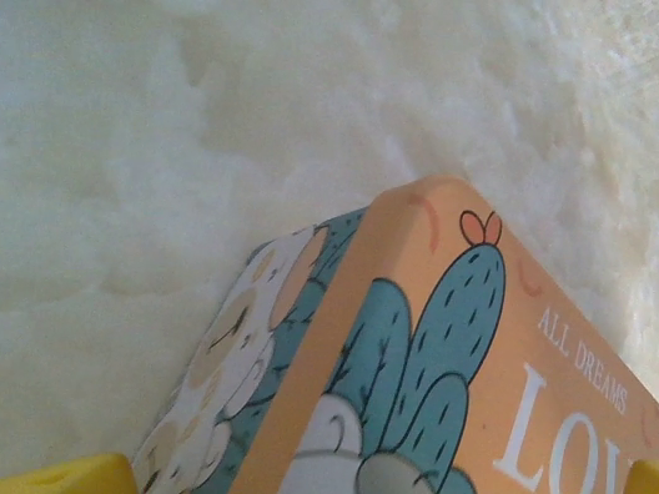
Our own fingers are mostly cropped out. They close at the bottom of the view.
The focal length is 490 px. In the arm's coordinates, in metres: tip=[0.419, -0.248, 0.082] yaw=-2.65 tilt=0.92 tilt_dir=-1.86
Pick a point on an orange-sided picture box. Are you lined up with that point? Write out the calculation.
Orange-sided picture box: pixel (401, 418)
Where the gripper would land if lowered straight down: (379, 482)
Gap right in the image ≈ -0.005 m, after correcting for the viewing angle (in raw pixels, the point is right of the landing spot)
Gap up in the image ≈ 0.013 m
Image right, in the arm's axes = (cos(yaw), sin(yaw)) = (cos(-2.65), sin(-2.65)) = (-0.882, -0.472)
Image up, in the arm's axes = (-sin(yaw), cos(yaw)) = (0.472, -0.882)
Move = gap right × image right + gap up × image up = -0.005 × (-0.882, -0.472) + 0.013 × (0.472, -0.882) = (0.011, -0.009) m
New position = tip + move = (0.419, -0.248) + (0.011, -0.009) = (0.430, -0.257) m
Length of the move = √(0.011² + (-0.009)²) = 0.014 m
Lined up (within 0.02 m)? 0.014 < 0.02, so yes
